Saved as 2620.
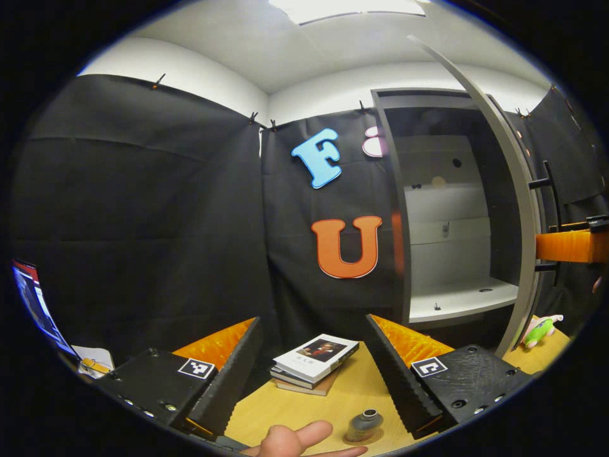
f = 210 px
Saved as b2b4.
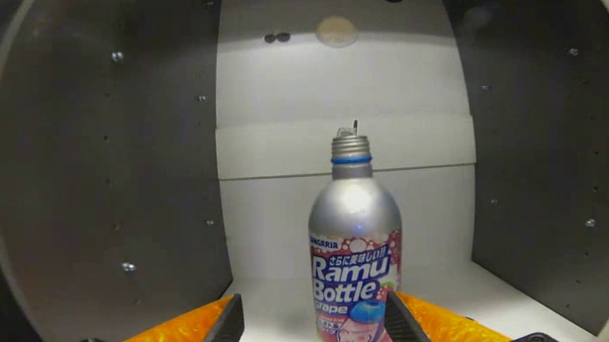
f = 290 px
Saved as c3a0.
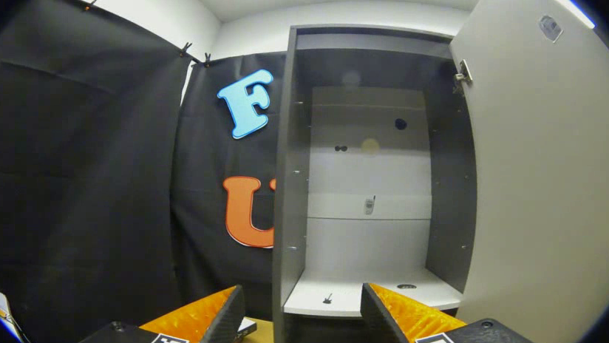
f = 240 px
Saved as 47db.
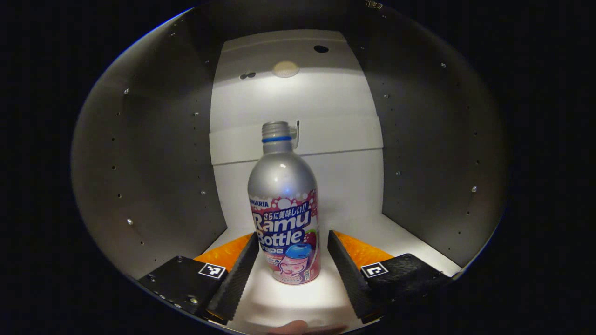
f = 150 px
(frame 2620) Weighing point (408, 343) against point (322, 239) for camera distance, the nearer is point (408, 343).
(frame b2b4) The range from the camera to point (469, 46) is 299 mm.
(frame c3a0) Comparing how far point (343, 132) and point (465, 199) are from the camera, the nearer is point (465, 199).
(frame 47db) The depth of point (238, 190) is 272 mm.
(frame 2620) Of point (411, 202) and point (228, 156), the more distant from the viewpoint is point (228, 156).
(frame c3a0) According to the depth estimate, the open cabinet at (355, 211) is 618 mm from the camera.
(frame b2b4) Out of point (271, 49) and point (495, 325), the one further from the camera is point (271, 49).
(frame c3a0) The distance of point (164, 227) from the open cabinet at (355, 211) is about 771 mm.
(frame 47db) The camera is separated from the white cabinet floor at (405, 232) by 175 mm.
